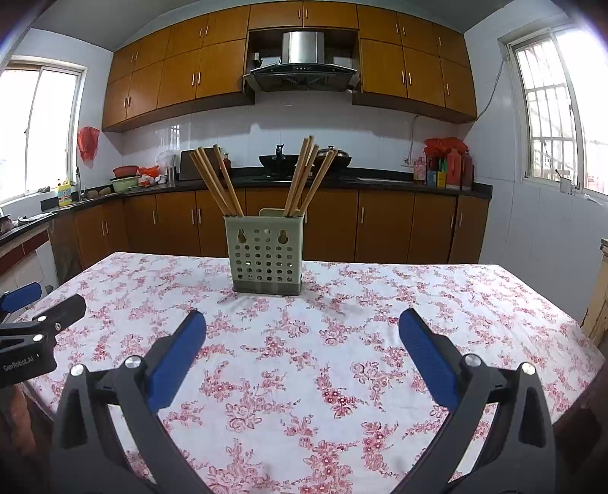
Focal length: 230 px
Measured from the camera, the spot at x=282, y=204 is 155.0 cm away.
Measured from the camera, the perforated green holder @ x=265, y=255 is 39.7 cm away.
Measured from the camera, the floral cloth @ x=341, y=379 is 23.6 cm away.
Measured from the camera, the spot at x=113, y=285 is 39.4 cm away.
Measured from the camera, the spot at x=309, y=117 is 186.3 cm away.
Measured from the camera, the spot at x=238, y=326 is 32.4 cm away.
